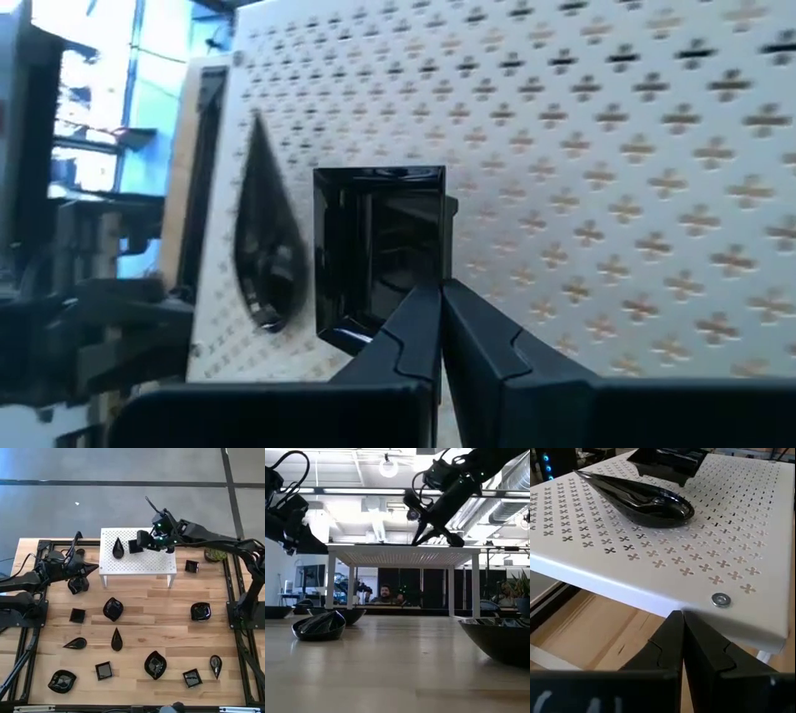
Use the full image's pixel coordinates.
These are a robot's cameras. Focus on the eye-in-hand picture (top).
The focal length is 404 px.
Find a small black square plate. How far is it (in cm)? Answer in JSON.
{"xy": [371, 243], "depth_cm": 12.9}
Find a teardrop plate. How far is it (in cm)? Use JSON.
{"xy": [268, 243], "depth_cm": 17.3}
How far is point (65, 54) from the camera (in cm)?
73.3
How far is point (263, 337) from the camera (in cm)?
19.3
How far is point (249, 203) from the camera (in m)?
0.177
